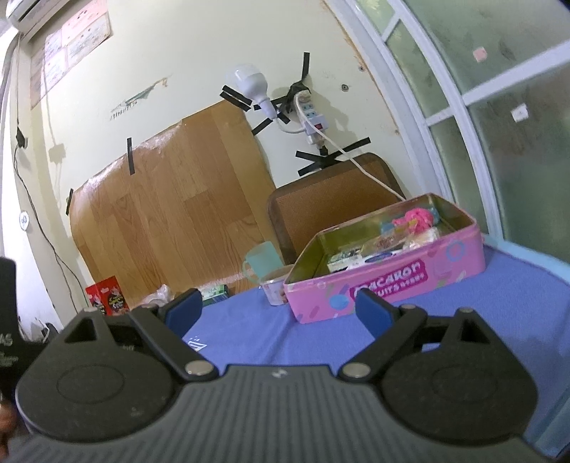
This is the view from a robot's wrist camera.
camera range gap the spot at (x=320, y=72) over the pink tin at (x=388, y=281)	370 millimetres
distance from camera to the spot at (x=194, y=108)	714 millimetres
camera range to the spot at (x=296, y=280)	429 millimetres
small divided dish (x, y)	no small divided dish visible
